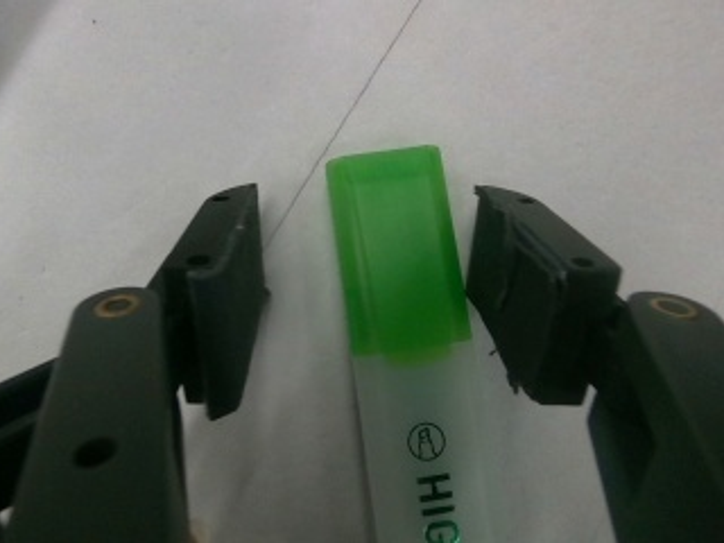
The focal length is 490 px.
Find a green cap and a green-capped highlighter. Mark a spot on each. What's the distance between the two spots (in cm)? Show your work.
Green cap: pixel (403, 288), depth: about 9.3 cm
Green-capped highlighter: pixel (412, 354), depth: about 9.2 cm
Gap in the image plane: about 1.2 cm
Depth gap = 9.3 - 9.2 = 0.1 cm
Total distance = sqrt(gap in the image plane^2 + depth gap^2) = sqrt(1.2^2 + 0.1^2) = 1.2 cm
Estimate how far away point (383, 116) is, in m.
0.11
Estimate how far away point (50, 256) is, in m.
0.11
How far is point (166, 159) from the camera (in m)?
0.11
